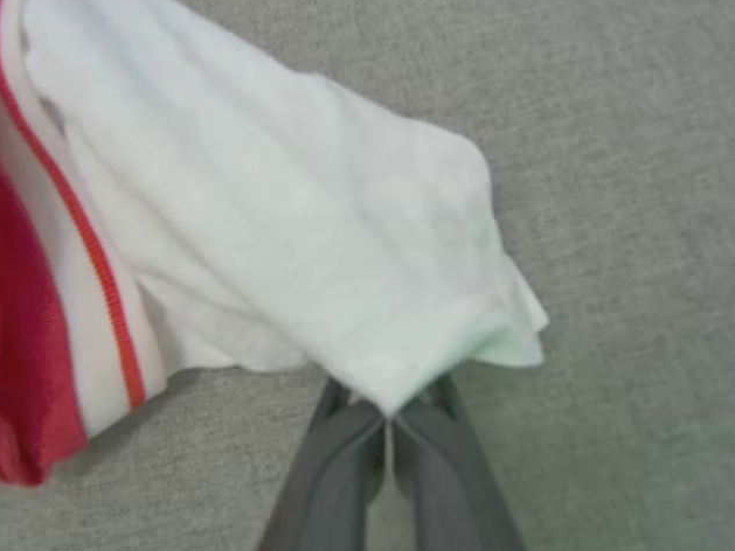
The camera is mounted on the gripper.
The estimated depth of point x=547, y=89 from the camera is 0.143 m.
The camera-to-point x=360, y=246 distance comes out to 0.104 m.
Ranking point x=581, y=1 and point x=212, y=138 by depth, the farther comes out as point x=581, y=1.
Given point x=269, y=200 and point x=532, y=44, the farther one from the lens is point x=532, y=44.
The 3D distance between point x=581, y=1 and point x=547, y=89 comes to 0.030 m.
